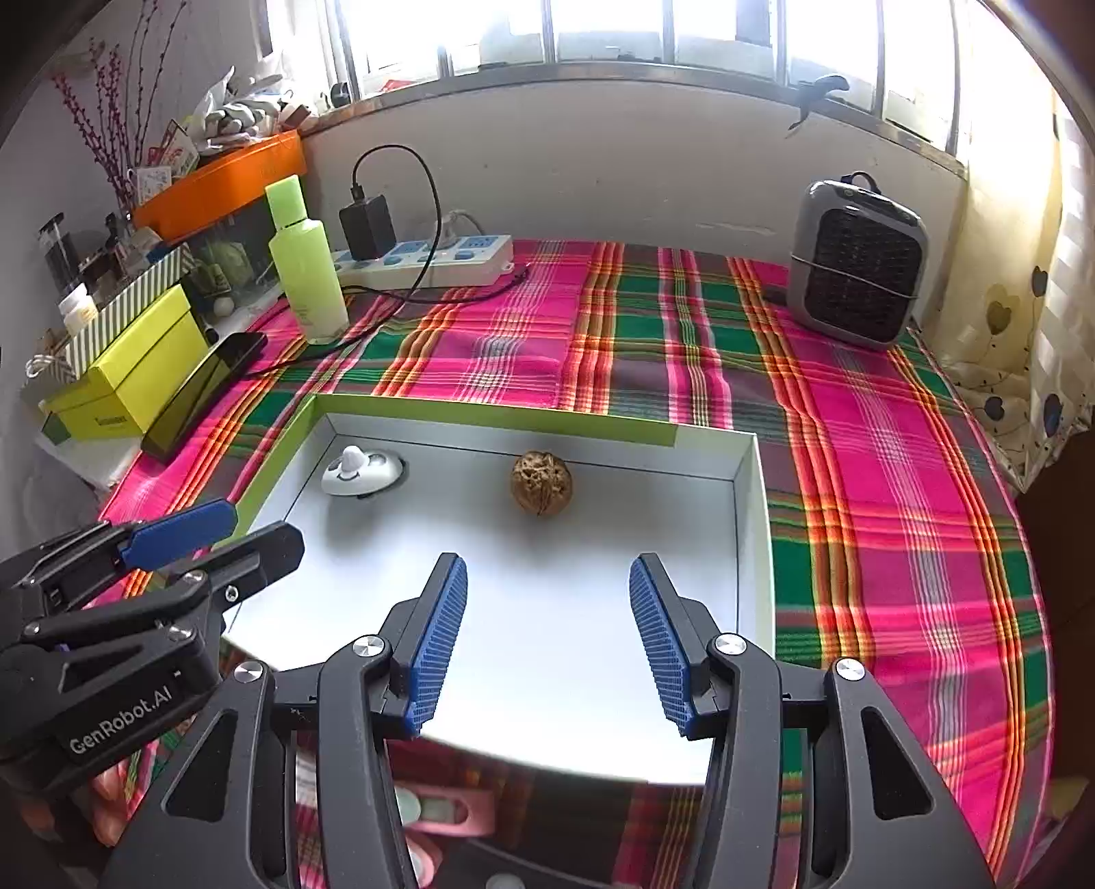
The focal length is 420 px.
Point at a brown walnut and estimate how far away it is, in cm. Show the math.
Location: (541, 482)
Endpoints: (541, 450), (541, 515)
Apparent span = 515 − 450 = 65 px
Real span ≈ 2.9 cm
Depth = focal length × real span / apparent span = 420 × 2.9 / 65 = 18.7 cm
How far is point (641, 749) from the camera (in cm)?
12.7
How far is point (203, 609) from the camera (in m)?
0.078
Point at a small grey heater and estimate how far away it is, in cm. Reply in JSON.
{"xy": [855, 263], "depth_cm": 23.1}
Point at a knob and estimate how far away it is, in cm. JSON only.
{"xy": [362, 471], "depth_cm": 19.8}
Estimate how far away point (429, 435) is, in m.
0.225
